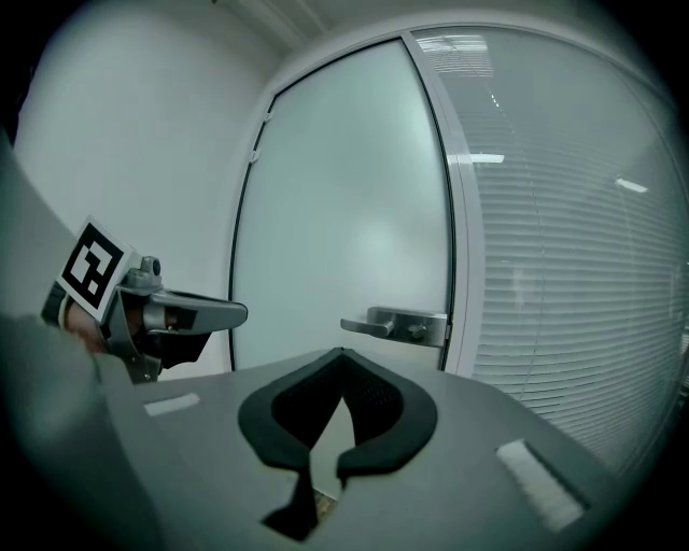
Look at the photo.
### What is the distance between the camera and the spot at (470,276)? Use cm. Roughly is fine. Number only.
25

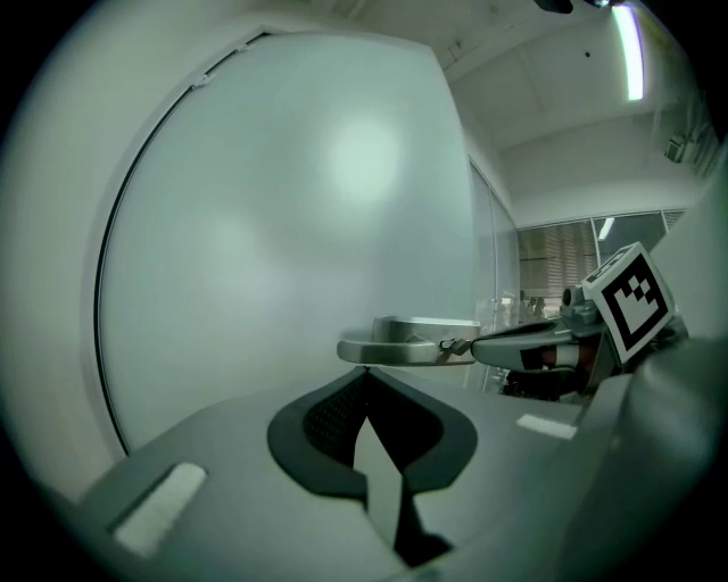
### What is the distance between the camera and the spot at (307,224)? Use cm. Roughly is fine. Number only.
28

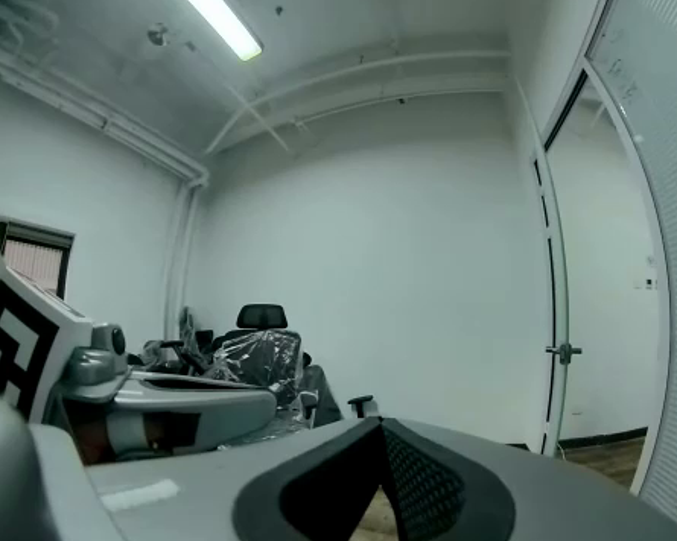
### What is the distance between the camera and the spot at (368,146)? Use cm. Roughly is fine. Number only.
214

